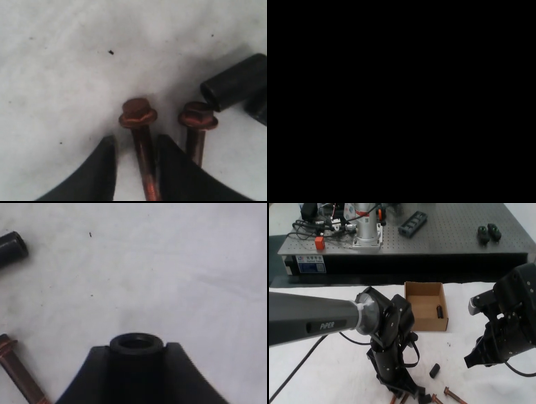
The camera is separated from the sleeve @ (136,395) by 106 millimeters.
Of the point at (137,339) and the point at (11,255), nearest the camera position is the point at (137,339).
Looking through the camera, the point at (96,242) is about 212 millimeters away.
